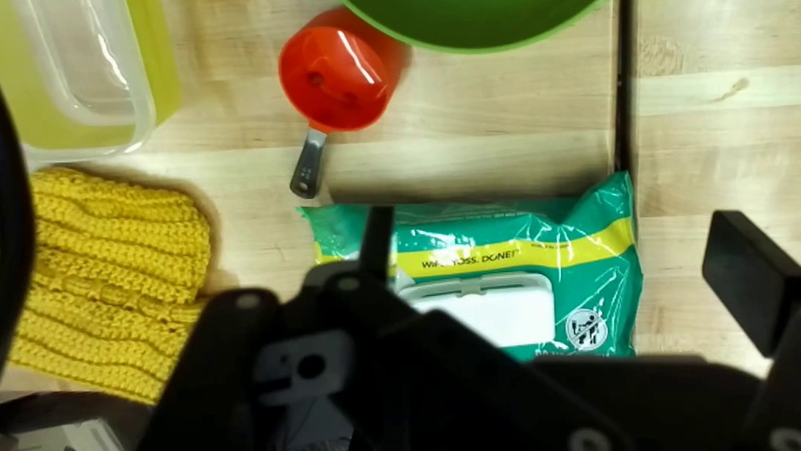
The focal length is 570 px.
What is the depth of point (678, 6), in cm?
35.7
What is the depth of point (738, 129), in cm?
38.5
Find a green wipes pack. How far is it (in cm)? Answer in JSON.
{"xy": [480, 242], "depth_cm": 38.0}
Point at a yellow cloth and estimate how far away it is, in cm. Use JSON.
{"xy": [116, 265], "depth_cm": 44.6}
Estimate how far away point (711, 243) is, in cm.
15.9
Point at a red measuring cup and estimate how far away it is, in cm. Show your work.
Location: (338, 76)
Opposite edges: (279, 75), (364, 127)
Apparent size = sqrt((364 - 279)^2 + (127 - 75)^2) = 100 px
Physical size ≈ 6.3 cm
Depth = focal length * physical size / apparent size = 570 * 6.3 / 100 = 35.9 cm
